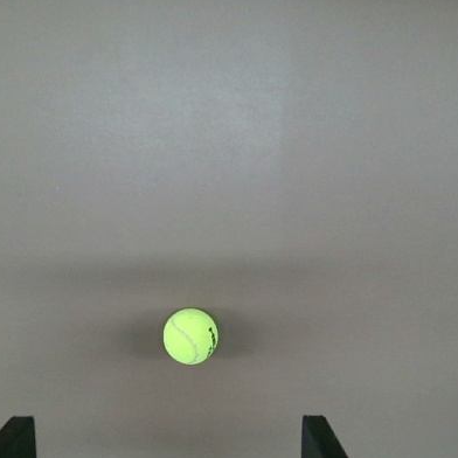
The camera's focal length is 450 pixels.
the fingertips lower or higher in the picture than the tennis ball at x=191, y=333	lower
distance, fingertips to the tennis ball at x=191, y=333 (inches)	13.7
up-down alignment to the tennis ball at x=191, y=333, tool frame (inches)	2.3 down
